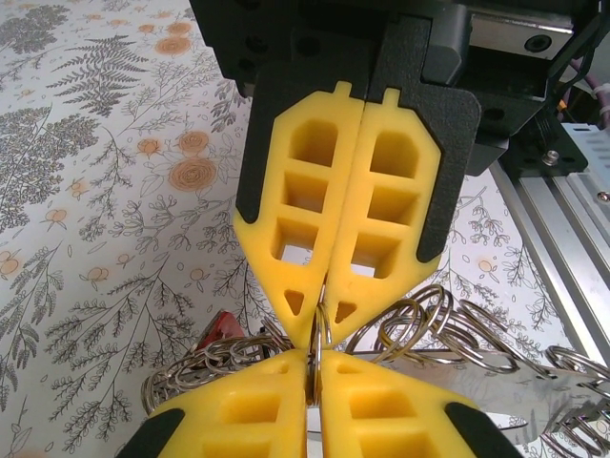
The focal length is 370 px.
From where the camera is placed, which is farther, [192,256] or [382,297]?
[192,256]

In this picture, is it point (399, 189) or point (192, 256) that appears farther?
point (192, 256)

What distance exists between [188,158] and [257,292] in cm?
14.5

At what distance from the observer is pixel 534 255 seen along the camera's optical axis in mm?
271

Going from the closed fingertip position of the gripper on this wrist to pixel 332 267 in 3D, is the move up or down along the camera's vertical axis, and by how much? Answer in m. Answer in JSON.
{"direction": "up", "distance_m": 0.025}

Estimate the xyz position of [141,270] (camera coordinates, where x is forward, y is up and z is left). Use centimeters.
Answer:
(25.5, -2.8, 11.5)

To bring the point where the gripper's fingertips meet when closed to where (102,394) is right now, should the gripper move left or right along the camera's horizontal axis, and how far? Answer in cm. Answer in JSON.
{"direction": "left", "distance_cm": 11.8}

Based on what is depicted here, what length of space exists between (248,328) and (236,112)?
22.0cm

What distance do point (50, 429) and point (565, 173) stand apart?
1.351 ft

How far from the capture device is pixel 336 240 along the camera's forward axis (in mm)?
90

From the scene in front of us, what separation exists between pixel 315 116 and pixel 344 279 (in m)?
0.04

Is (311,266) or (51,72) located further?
(51,72)

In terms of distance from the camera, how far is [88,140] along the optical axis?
0.33m

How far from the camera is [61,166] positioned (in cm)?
31.2

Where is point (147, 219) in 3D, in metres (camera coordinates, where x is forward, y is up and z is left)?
(0.281, 0.007, 0.122)

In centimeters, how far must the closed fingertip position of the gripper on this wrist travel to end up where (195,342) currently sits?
15.4

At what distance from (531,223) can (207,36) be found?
0.28 m

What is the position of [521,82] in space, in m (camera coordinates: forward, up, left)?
(0.108, 0.043, -0.063)

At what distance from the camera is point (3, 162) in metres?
0.31

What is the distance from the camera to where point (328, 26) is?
0.09 meters

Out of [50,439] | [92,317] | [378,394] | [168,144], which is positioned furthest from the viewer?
[168,144]

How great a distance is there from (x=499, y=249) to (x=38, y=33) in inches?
21.79

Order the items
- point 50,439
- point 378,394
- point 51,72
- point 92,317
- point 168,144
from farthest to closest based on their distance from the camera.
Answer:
point 51,72, point 168,144, point 92,317, point 50,439, point 378,394

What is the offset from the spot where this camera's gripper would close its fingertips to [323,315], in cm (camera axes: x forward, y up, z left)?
(-0.3, 1.3, -0.2)

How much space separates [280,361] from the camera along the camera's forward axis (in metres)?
0.08

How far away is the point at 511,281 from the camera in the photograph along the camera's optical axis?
25.7 cm

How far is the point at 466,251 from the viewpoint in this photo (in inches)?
10.68
